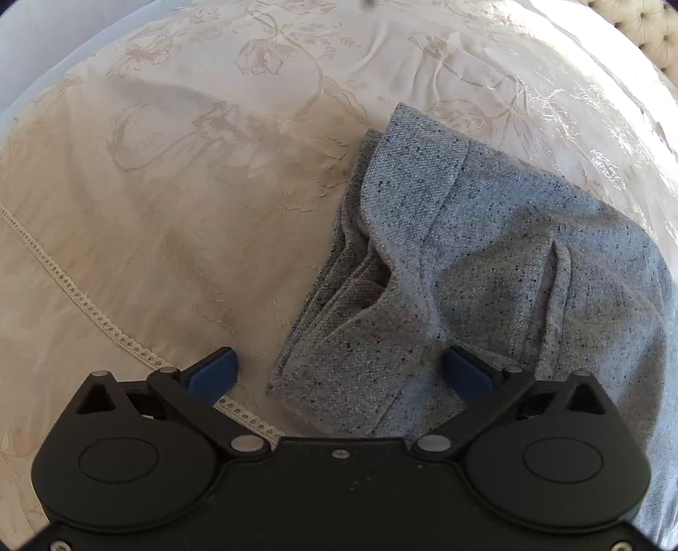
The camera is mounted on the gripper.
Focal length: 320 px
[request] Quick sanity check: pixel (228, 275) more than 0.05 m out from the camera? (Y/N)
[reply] Y
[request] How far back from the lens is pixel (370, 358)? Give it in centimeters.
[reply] 11.4
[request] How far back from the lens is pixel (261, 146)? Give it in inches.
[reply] 5.7
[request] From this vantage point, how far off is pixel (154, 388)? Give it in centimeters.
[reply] 7.2
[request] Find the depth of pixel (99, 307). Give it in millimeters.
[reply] 105
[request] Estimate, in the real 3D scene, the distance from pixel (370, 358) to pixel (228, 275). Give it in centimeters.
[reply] 6.4
